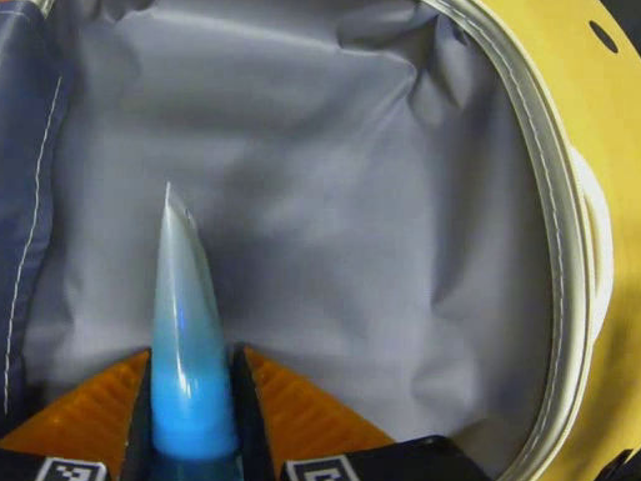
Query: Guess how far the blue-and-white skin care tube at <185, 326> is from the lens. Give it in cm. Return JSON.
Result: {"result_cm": 11.8}
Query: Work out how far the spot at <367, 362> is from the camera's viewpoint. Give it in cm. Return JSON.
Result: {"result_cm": 16.7}
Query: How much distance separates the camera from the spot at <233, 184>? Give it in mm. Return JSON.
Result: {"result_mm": 163}
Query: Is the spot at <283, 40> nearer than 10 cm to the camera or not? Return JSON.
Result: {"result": false}
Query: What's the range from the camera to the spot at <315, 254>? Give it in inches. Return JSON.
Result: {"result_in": 6.7}
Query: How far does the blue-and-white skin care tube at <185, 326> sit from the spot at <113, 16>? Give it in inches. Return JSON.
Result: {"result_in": 6.5}
